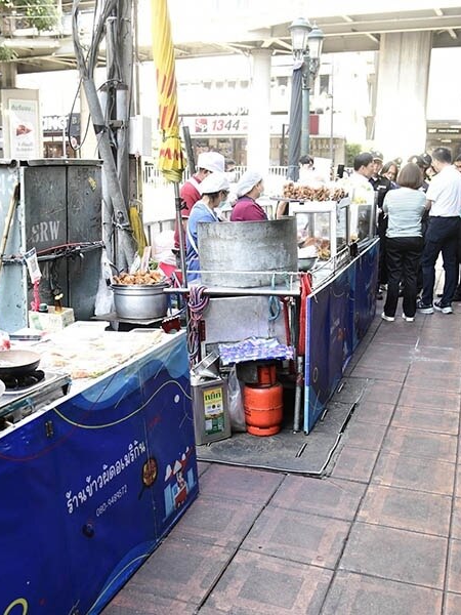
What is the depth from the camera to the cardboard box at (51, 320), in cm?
538.7
